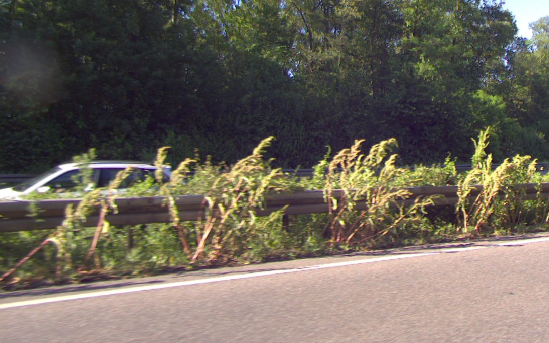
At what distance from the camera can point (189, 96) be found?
90.2ft

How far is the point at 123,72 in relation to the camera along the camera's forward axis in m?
25.4

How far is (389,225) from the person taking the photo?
7359 mm

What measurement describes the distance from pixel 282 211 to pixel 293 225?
302 mm

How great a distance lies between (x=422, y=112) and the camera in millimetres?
37673

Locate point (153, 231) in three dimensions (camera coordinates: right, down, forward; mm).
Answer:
(-1510, 736, 6740)

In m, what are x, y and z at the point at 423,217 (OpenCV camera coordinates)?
(2.37, 0.72, 7.70)

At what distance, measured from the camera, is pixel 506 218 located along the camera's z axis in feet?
25.9

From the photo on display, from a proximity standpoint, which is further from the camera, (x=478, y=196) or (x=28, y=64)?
(x=28, y=64)

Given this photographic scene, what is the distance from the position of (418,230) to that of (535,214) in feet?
9.17

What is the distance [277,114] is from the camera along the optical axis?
101 ft

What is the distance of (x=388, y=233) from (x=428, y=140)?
32929 millimetres

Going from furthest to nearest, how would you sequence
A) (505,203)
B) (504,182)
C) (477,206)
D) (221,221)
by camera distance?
(505,203)
(504,182)
(477,206)
(221,221)

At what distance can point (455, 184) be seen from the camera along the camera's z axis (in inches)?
290

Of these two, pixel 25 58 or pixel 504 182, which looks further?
pixel 25 58

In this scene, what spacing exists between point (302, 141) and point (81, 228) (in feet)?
84.9

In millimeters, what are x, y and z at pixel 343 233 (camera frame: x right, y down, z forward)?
(937, 809, 6658)

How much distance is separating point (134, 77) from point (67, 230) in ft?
69.3

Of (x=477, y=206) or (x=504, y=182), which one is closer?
(x=477, y=206)

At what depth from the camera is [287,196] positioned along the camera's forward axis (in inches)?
264

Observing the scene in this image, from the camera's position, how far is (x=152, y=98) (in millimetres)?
29865

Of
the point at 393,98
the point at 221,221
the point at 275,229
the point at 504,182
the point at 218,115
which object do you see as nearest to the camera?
the point at 221,221

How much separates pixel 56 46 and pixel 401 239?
72.7 ft
